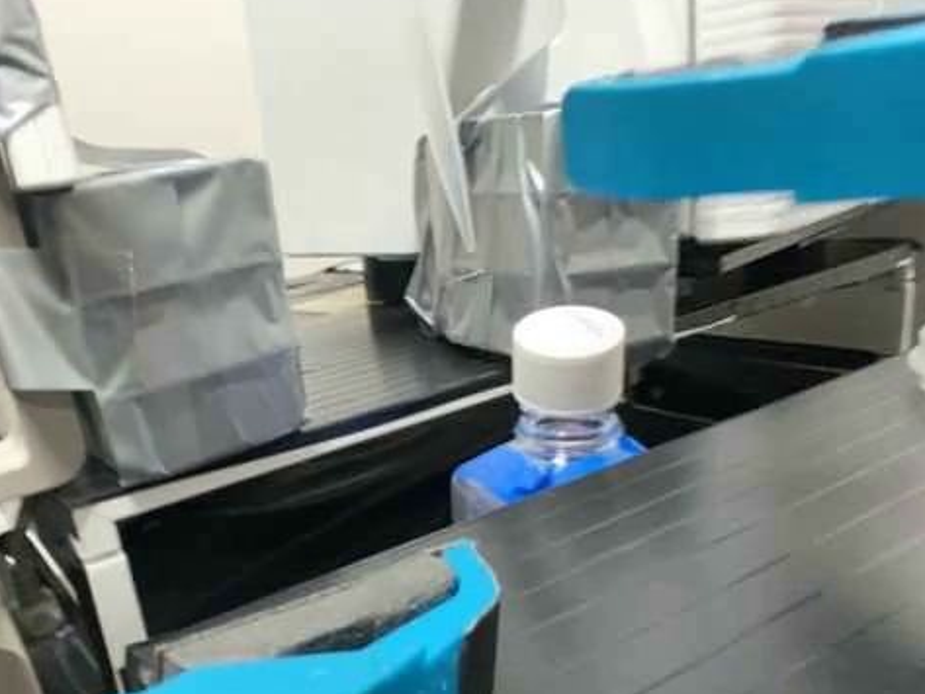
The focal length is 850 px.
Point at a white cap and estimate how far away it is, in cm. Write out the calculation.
Position in the image: (566, 347)
Edge pixels: (513, 360), (622, 360)
Apparent span = 622 − 513 = 109 px
Actual span ≈ 3.9 cm
Depth = focal length × actual span / apparent span = 850 × 3.9 / 109 = 30.4 cm
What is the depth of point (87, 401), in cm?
32.4
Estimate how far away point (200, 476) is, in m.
0.347
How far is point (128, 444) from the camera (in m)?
0.323
